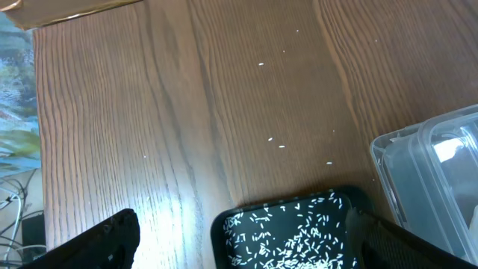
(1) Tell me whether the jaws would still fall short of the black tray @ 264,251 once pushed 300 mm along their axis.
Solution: no
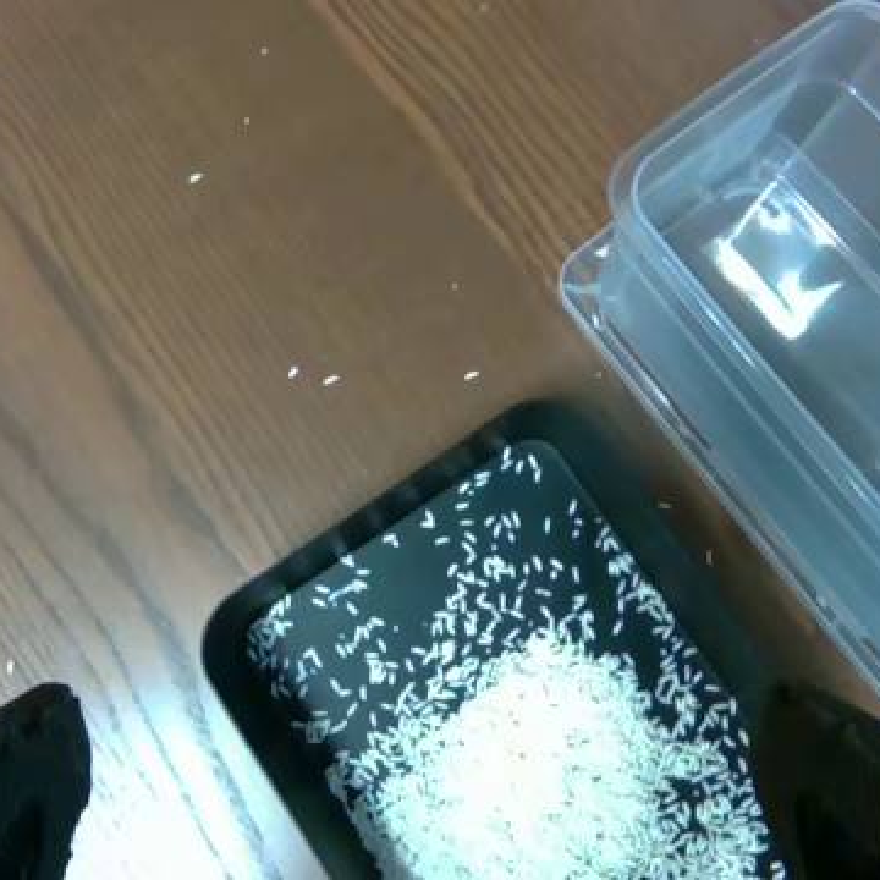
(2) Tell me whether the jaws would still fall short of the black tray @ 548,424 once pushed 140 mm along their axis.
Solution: yes
